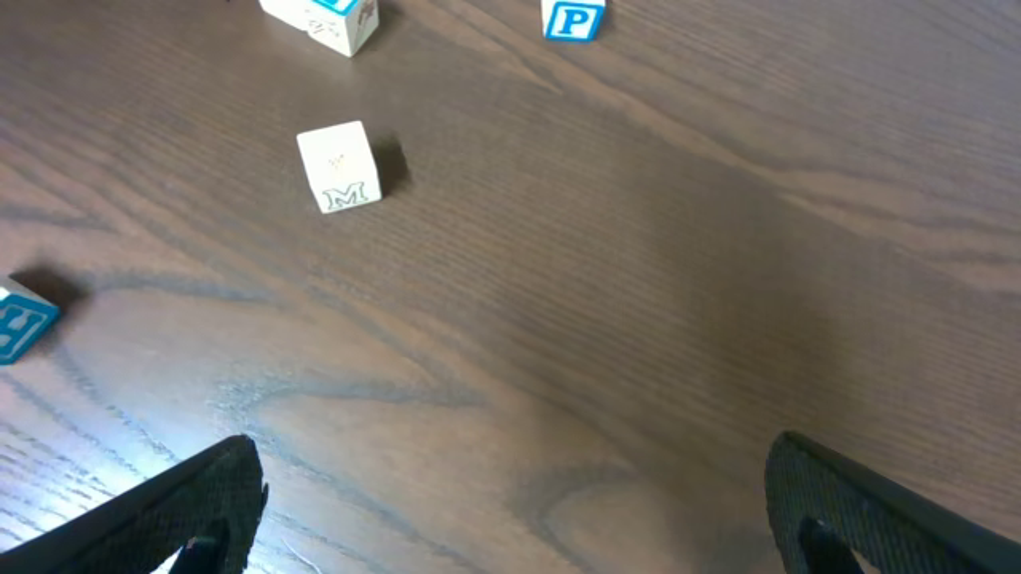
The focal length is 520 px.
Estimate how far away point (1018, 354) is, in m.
0.29
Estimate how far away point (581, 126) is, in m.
0.30
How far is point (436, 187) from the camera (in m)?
0.27
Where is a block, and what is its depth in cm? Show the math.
Location: (335, 149)
Edges: (330, 128), (349, 207)
Apparent size = √((349 − 330)² + (207 − 128)²) = 81 px
True size ≈ 3.8 cm
Distance from the camera = focal length × true size / apparent size = 520 × 3.8 / 81 = 24.4 cm
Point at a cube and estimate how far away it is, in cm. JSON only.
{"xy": [29, 313], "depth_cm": 21.4}
